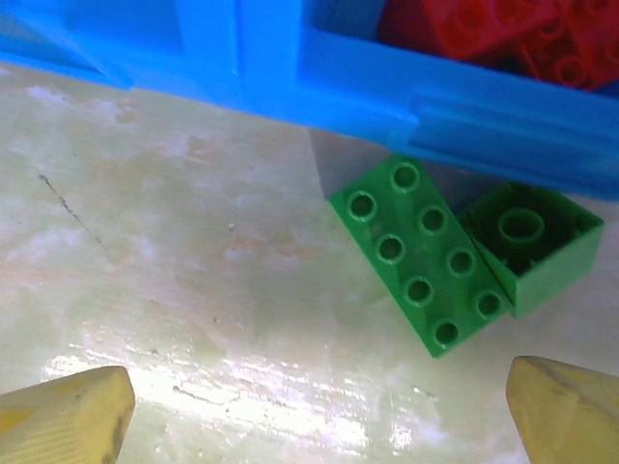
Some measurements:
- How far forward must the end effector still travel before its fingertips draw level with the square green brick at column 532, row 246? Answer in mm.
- Close to 36 mm.
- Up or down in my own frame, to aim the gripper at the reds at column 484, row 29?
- It's up.
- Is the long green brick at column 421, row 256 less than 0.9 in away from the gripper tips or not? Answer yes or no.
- no
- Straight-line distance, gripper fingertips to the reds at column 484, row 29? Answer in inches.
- That's about 3.9 in.
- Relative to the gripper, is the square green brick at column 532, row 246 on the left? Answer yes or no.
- no
